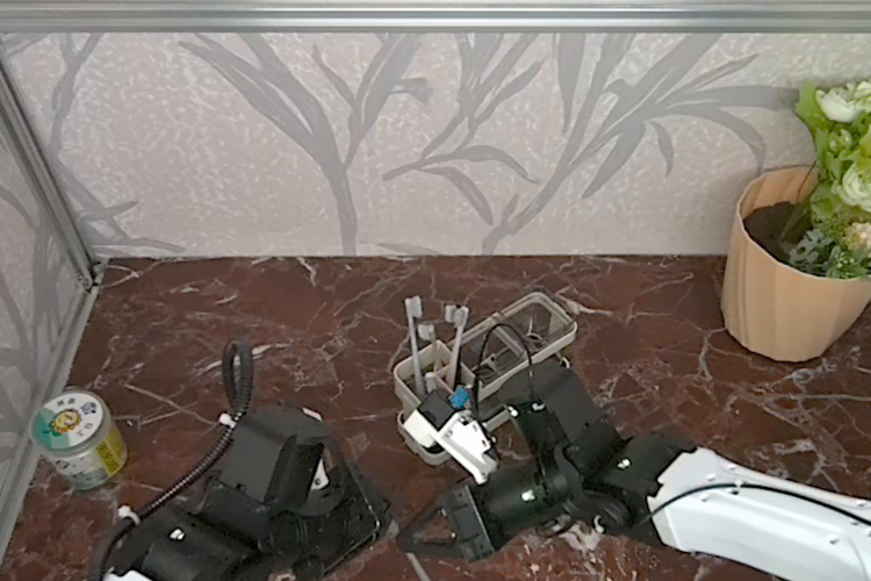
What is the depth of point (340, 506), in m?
0.698
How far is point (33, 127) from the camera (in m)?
1.072
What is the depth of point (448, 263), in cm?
124.5
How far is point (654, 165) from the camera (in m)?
1.155
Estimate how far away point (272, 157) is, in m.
1.136
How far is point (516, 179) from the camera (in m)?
1.174
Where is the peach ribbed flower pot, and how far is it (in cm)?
(780, 308), 102.9 cm
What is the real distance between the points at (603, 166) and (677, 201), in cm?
12.8
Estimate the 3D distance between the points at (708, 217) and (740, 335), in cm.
19.2
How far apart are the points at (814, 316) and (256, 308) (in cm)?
72.7
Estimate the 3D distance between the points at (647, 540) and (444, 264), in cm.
67.2
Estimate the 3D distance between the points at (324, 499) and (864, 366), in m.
0.773
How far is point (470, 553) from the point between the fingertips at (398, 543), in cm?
9.6
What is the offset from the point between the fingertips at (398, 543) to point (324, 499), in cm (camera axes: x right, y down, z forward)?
-5.4, -5.8, -9.3
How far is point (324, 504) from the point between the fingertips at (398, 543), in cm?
12.6
